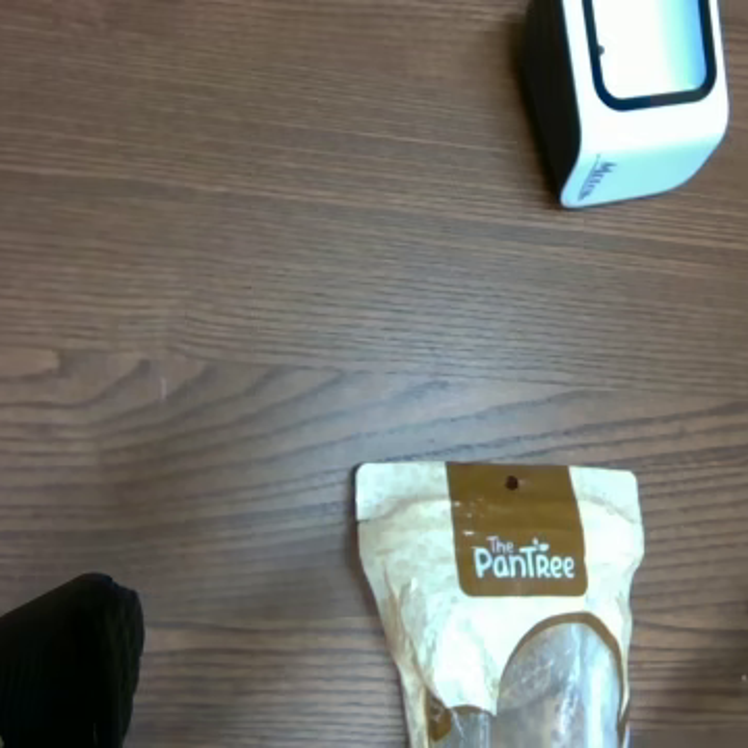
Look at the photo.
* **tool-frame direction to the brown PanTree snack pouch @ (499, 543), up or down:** Down
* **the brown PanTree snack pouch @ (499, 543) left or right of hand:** Right
